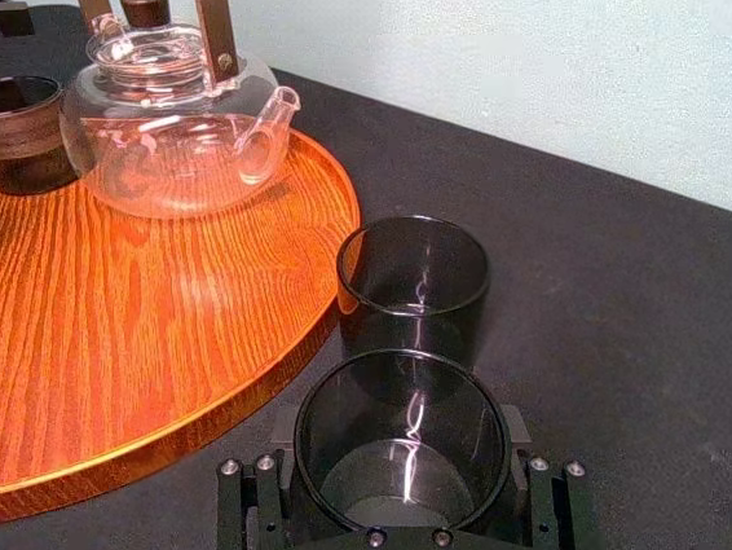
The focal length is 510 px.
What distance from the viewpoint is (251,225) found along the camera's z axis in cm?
32.7

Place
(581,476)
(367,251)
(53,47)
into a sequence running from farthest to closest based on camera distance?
(53,47), (367,251), (581,476)

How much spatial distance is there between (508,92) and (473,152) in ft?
0.187

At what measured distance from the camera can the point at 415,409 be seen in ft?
0.623

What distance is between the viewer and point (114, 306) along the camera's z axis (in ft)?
0.905

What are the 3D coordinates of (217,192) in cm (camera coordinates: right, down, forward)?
(-9.0, -5.1, 31.4)

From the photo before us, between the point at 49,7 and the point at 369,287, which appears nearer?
the point at 369,287

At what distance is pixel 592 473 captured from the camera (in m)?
0.201

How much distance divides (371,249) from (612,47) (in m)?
0.241

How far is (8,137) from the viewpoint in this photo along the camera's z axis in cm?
32.9

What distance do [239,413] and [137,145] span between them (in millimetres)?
172

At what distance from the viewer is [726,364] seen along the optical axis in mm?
241

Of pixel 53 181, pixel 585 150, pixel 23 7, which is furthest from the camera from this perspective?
pixel 585 150

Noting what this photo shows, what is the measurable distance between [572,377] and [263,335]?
0.151m

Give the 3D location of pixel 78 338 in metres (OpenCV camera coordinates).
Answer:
(-0.144, 0.032, 0.258)

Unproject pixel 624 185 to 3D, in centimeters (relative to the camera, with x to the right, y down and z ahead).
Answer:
(18.8, -6.5, 36.3)

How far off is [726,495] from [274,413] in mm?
185

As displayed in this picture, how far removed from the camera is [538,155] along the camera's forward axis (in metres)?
0.397

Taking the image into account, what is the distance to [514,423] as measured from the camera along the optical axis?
16.7 cm

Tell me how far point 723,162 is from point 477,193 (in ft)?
0.546

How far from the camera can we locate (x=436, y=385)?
0.185 metres

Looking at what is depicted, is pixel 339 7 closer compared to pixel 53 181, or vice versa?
pixel 53 181

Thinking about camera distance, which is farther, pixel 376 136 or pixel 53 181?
pixel 376 136
